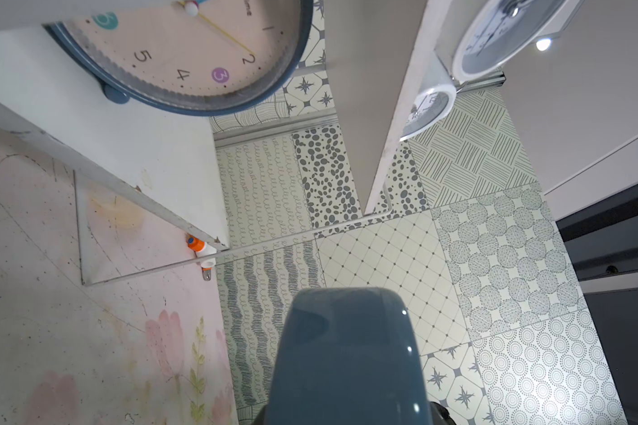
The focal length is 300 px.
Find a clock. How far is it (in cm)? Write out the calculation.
Pixel: (204, 56)
Edges: (95, 75), (307, 38)
Apparent size = √((307 - 95)² + (75 - 38)²) = 215 px
Actual size ≈ 11.4 cm
Depth = focal length × actual size / apparent size = 300 × 11.4 / 215 = 15.9 cm
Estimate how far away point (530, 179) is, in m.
0.898
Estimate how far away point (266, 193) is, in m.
0.885
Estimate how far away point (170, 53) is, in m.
0.168
